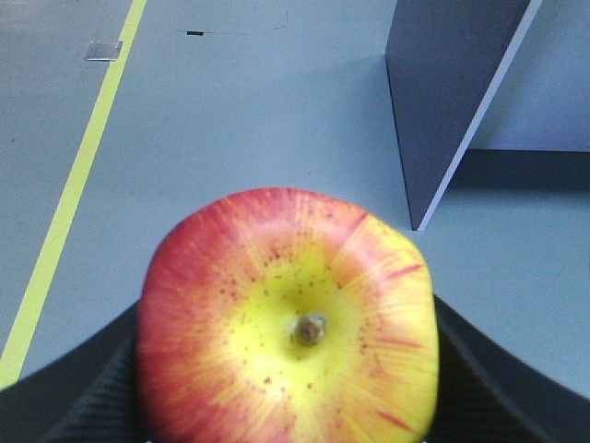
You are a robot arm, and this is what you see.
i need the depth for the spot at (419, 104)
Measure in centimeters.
124.7
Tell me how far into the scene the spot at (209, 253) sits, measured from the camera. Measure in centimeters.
9.8
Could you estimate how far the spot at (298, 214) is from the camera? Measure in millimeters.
103
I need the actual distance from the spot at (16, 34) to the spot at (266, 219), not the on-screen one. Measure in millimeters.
2028
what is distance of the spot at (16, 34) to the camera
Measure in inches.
67.7
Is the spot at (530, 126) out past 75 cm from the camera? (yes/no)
yes
